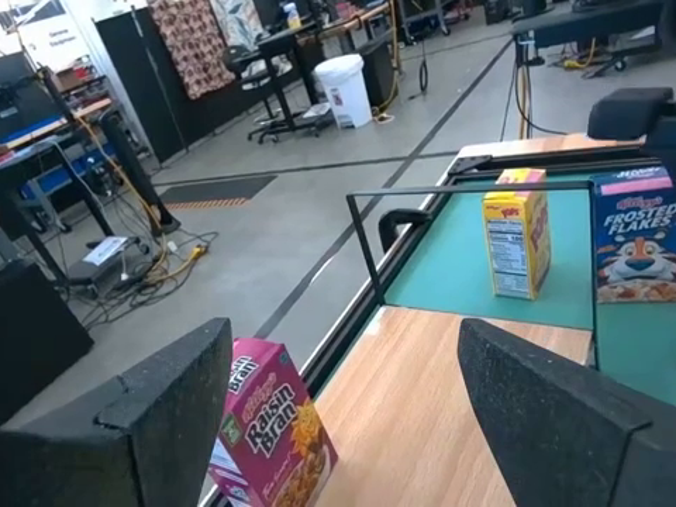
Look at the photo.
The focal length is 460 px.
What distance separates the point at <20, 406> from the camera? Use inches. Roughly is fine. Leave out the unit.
82
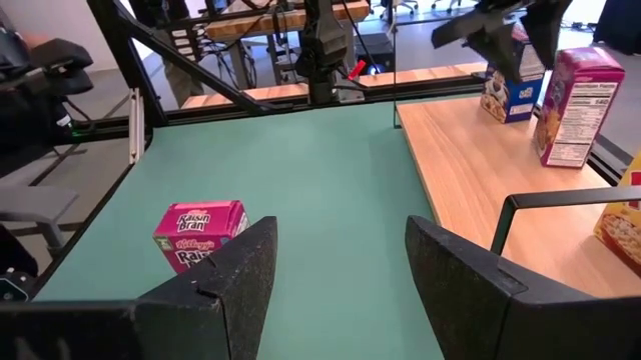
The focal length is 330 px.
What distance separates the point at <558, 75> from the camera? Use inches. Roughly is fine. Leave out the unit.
14
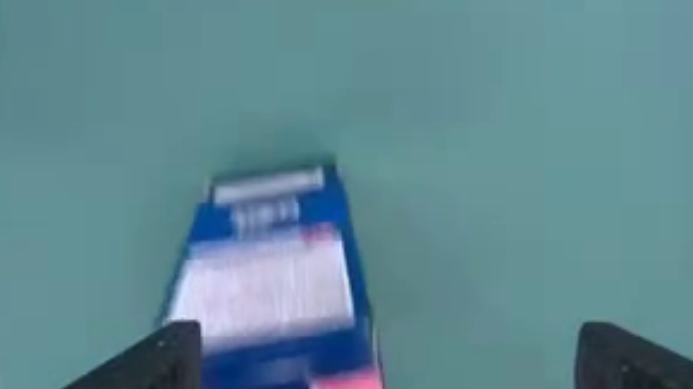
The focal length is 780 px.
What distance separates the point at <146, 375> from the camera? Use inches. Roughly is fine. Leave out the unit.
3
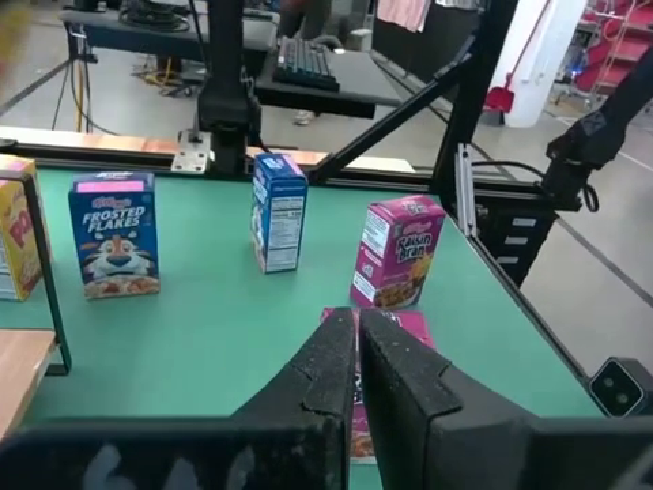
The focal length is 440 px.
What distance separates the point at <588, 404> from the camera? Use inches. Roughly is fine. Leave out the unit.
17
